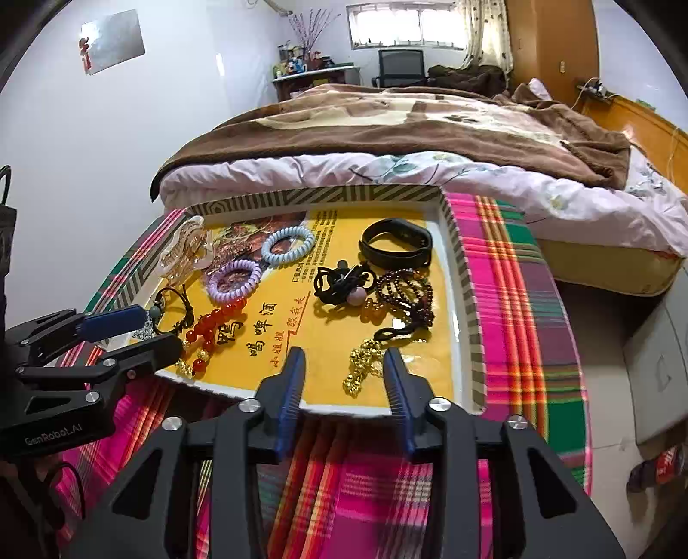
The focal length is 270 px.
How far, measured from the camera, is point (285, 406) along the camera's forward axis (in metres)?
0.080

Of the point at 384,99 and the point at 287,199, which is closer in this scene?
the point at 287,199

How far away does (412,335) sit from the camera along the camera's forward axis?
0.179m

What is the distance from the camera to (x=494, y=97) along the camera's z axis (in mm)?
1253

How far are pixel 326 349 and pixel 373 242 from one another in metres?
0.117

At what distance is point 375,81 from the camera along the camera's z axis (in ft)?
5.687

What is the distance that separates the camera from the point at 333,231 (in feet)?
0.883

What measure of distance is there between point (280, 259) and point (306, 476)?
0.180 metres

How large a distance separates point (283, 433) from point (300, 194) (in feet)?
0.871

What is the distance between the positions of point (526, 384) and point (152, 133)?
5.785 ft

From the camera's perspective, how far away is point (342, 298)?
0.637 feet

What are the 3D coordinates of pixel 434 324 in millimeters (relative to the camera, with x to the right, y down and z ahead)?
(66, 26, 182)

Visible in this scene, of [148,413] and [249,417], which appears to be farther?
[148,413]

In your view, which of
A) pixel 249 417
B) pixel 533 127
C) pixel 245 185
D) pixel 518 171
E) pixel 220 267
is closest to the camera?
pixel 249 417

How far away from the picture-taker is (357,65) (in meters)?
1.900

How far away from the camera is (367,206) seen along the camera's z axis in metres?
0.282

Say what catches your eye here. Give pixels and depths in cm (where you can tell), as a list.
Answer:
- plaid cloth (516, 301): 18.4 cm
- gold chain (363, 366)
- black tangled hair tie (344, 282)
- blue coil band (288, 245)
- shallow yellow-lined tray (465, 301): 16.7 cm
- black wristband (398, 243): 24.4 cm

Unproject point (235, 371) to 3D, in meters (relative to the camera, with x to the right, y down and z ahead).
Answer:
(-0.077, 0.060, 0.175)
